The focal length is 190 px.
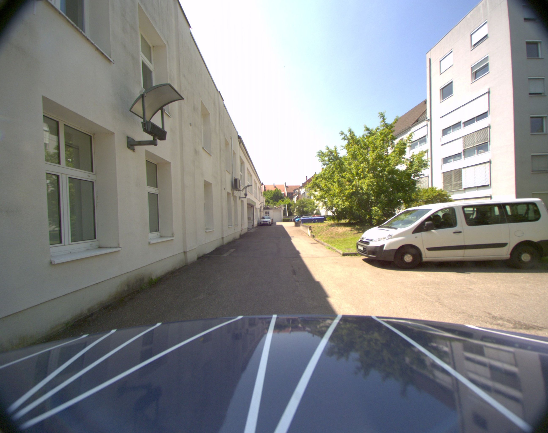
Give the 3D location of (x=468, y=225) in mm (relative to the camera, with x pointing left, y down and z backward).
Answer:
(-6066, 220, -6041)

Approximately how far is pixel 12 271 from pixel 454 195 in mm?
28443

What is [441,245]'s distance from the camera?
206 inches

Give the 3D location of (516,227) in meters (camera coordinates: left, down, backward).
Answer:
(-6.57, 0.24, -5.23)

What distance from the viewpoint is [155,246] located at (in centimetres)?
533

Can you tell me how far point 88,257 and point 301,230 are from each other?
17573 millimetres

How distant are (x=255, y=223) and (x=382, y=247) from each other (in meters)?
24.1

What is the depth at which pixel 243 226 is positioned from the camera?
723 inches

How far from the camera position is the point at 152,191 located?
18.8ft

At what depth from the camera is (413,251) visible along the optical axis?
554 cm

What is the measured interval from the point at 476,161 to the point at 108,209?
88.1 feet

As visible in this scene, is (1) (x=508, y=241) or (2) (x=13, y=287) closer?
(2) (x=13, y=287)

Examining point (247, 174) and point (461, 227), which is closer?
point (461, 227)

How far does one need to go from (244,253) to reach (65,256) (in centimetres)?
644

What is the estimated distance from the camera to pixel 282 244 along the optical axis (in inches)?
490

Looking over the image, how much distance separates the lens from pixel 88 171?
3658 millimetres

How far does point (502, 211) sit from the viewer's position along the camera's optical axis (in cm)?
527

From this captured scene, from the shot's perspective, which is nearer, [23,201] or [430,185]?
[23,201]

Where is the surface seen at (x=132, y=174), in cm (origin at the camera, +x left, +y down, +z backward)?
(315, -99, -426)

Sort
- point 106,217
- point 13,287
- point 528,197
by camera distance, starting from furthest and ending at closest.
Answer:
1. point 528,197
2. point 106,217
3. point 13,287

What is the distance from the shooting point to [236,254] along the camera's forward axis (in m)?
8.96

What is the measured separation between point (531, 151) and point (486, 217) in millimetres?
16682

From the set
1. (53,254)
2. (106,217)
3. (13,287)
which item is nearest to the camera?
(13,287)
